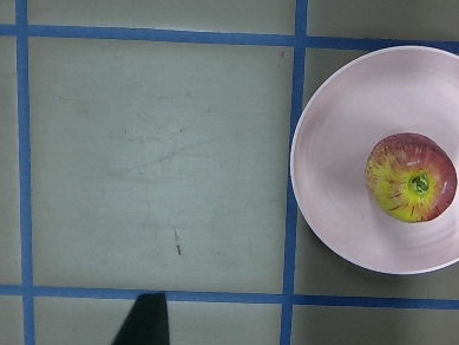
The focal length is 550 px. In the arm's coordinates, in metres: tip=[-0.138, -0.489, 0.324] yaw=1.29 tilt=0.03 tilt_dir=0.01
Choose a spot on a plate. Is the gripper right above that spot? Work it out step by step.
Plate: at (333, 163)
Going straight down, the gripper lands at: (300, 126)
Offset right in the picture ≈ 0.030 m
Offset up in the picture ≈ -0.038 m
Picture right, in the arm's axes = (cos(yaw), sin(yaw)) = (cos(1.29), sin(1.29)) = (0.277, 0.961)
Picture up, in the arm's axes = (-sin(yaw), cos(yaw)) = (-0.961, 0.277)
Move = offset right × picture right + offset up × picture up = 0.030 × (0.277, 0.961) + (-0.038) × (-0.961, 0.277) = (0.045, 0.018) m
Target = tip + move = (-0.138, -0.489) + (0.045, 0.018) = (-0.093, -0.471) m
Distance to move = √(0.045² + 0.018²) = 0.048 m
Lined up (within 0.02 m)? 0.048 ≥ 0.02, so no
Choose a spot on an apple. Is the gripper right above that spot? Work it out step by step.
Apple: at (412, 178)
Going straight down, the gripper lands at: (300, 126)
Offset right in the picture ≈ 0.085 m
Offset up in the picture ≈ -0.034 m
Picture right, in the arm's axes = (cos(yaw), sin(yaw)) = (cos(1.29), sin(1.29)) = (0.277, 0.961)
Picture up, in the arm's axes = (-sin(yaw), cos(yaw)) = (-0.961, 0.277)
Move = offset right × picture right + offset up × picture up = 0.085 × (0.277, 0.961) + (-0.034) × (-0.961, 0.277) = (0.056, 0.072) m
Target = tip + move = (-0.138, -0.489) + (0.056, 0.072) = (-0.082, -0.417) m
Distance to move = √(0.056² + 0.072²) = 0.091 m
Lined up (within 0.02 m)? 0.091 ≥ 0.02, so no
